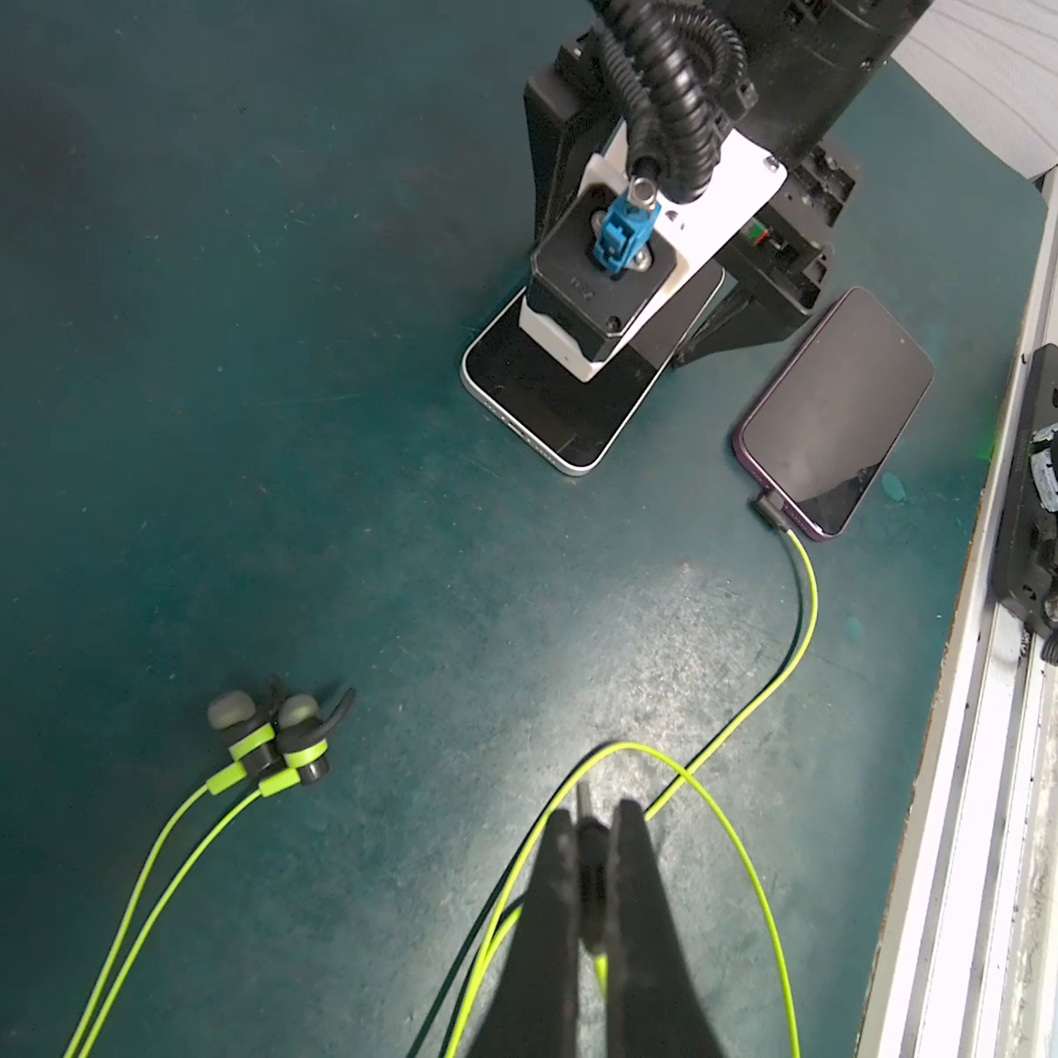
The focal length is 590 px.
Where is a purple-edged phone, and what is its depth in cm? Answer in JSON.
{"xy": [818, 431], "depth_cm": 31.1}
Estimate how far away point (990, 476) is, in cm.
36.2
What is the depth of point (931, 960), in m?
0.254
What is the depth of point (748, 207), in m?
0.178
